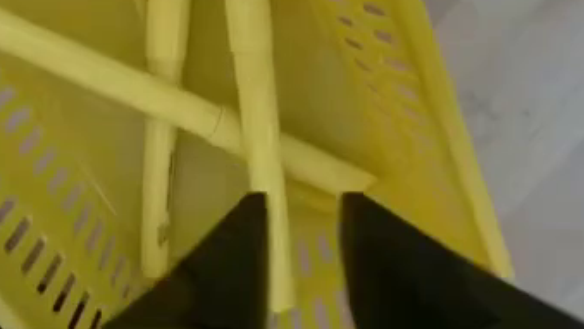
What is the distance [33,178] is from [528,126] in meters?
0.158

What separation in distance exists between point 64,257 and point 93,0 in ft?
0.241

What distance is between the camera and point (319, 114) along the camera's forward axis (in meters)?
0.178

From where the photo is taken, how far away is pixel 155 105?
0.481ft

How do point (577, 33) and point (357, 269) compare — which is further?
point (577, 33)

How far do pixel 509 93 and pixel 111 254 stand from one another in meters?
0.139

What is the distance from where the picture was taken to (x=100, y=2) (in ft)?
0.500

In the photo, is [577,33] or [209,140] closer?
[209,140]

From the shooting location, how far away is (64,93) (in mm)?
162

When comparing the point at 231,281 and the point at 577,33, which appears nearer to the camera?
the point at 231,281

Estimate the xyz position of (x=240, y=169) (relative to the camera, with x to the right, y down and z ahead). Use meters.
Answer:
(-0.017, 0.001, 0.179)

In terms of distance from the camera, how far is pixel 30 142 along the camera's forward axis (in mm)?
156

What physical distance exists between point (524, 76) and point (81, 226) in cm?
14.8

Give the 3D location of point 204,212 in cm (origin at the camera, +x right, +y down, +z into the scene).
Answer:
(-3.0, 1.6, 18.6)

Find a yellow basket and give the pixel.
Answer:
[45,68]

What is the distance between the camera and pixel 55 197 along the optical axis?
16.1cm

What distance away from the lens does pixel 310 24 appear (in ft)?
0.543

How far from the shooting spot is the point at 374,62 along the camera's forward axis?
152mm
